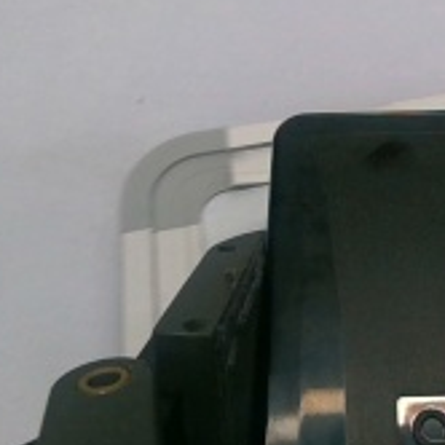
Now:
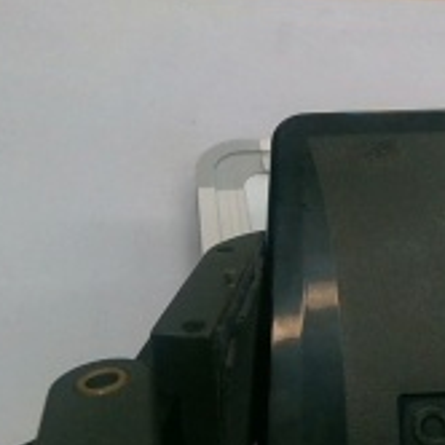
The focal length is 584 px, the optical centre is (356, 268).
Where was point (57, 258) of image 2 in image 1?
out of view
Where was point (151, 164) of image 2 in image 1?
[75, 184]
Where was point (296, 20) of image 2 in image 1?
out of view
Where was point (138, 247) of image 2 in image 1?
[46, 337]
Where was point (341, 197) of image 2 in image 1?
moved
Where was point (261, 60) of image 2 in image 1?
out of view
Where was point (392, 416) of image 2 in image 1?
moved
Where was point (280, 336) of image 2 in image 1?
moved
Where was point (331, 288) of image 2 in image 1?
moved
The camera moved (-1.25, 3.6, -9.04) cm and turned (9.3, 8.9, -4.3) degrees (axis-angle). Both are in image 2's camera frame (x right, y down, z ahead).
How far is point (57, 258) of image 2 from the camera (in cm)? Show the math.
Match in image 1: out of view, so can't triangulate
Depth ≈ 19.4 cm
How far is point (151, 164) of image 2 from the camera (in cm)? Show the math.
Match in image 1: (75, 184)
Lens distortion: small
Corrected for the turn = (75, 184) rotated by (-9.3, -8.9, 4.3) degrees = (-38, 250)
Disparity in x = -38 - 151 = -189 px
Pixels from centre = -38 - 356 = -394 px
Depth = (focal length * move right - pixels from centre * move ahead) / disparity = (584 * (-1.25) - (-394) * (-9.04)) / (-189) = (-730 - 3561.76) / (-189) = -4291.76 / (-189) = 22.7 cm
